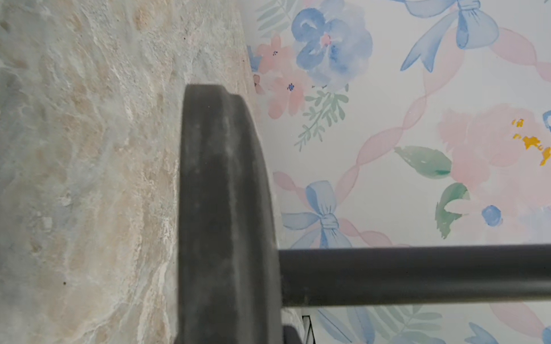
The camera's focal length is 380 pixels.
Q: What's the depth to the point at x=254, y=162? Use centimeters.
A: It's 8.4 cm away.
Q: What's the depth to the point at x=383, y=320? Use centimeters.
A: It's 71.1 cm away.
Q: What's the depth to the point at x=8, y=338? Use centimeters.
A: It's 15.2 cm away.
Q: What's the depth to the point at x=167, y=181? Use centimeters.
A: It's 30.0 cm away.
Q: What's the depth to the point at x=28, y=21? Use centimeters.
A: It's 17.9 cm away.
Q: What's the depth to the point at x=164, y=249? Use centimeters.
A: It's 27.9 cm away.
